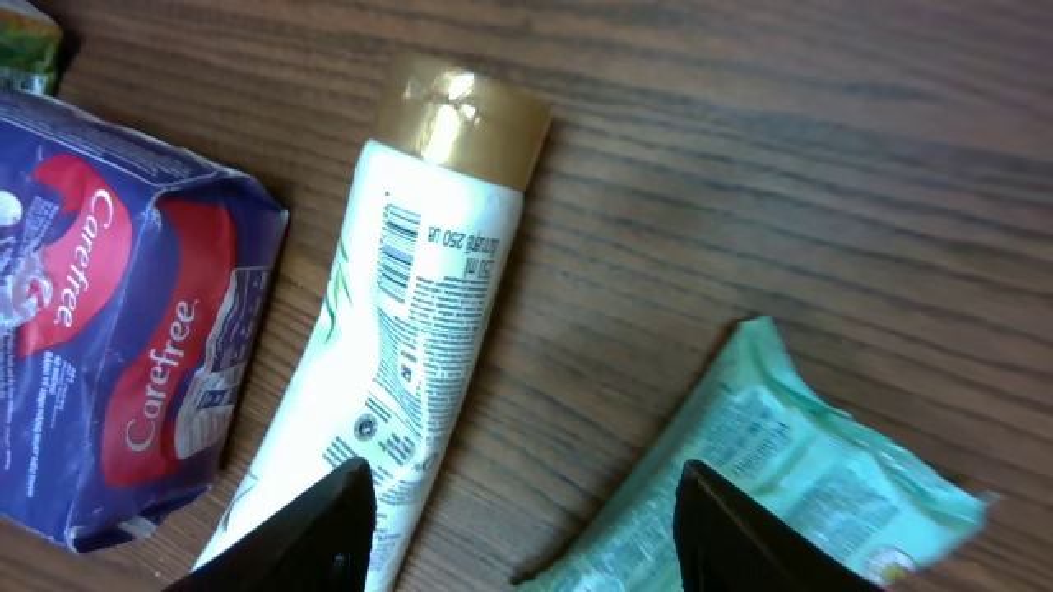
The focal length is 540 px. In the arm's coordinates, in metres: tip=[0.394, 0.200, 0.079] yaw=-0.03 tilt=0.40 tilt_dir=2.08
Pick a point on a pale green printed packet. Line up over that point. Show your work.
Pale green printed packet: pixel (825, 471)
Spot straight below the gripper: (578, 375)
Error right in the picture: about 0.070 m
Error up in the picture: about -0.016 m
Picture right, in the arm's axes = (cos(yaw), sin(yaw)) = (cos(-0.03), sin(-0.03)) = (1.000, -0.030)
Picture up, in the arm's axes = (-sin(yaw), cos(yaw)) = (0.030, 1.000)
Move = error right * picture right + error up * picture up = 0.070 * (1.000, -0.030) + (-0.016) * (0.030, 1.000) = (0.070, -0.018) m
New position = tip + move = (0.394, 0.200) + (0.070, -0.018) = (0.464, 0.182) m
Distance to move = sqrt(0.070^2 + (-0.018)^2) = 0.072 m
Already lined up (within 0.02 m)? 0.072 >= 0.02, so no
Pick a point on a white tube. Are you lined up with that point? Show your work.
White tube: pixel (374, 395)
Spot straight below the gripper: (578, 375)
Error right in the picture: about -0.059 m
Error up in the picture: about -0.003 m
Picture right, in the arm's axes = (cos(yaw), sin(yaw)) = (cos(-0.03), sin(-0.03)) = (1.000, -0.030)
Picture up, in the arm's axes = (-sin(yaw), cos(yaw)) = (0.030, 1.000)
Move = error right * picture right + error up * picture up = -0.059 * (1.000, -0.030) + (-0.003) * (0.030, 1.000) = (-0.059, -0.001) m
New position = tip + move = (0.394, 0.200) + (-0.059, -0.001) = (0.335, 0.199) m
Distance to move = sqrt((-0.059)^2 + (-0.001)^2) = 0.059 m
Lined up (within 0.02 m)? 0.059 >= 0.02, so no
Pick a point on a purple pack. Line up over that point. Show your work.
Purple pack: pixel (140, 229)
Spot straight below the gripper: (578, 375)
Error right in the picture: about -0.117 m
Error up in the picture: about 0.046 m
Picture right, in the arm's axes = (cos(yaw), sin(yaw)) = (cos(-0.03), sin(-0.03)) = (1.000, -0.030)
Picture up, in the arm's axes = (-sin(yaw), cos(yaw)) = (0.030, 1.000)
Move = error right * picture right + error up * picture up = -0.117 * (1.000, -0.030) + 0.046 * (0.030, 1.000) = (-0.116, 0.050) m
New position = tip + move = (0.394, 0.200) + (-0.116, 0.050) = (0.278, 0.250) m
Distance to move = sqrt((-0.116)^2 + 0.050^2) = 0.126 m
Already lined up (within 0.02 m)? 0.126 >= 0.02, so no
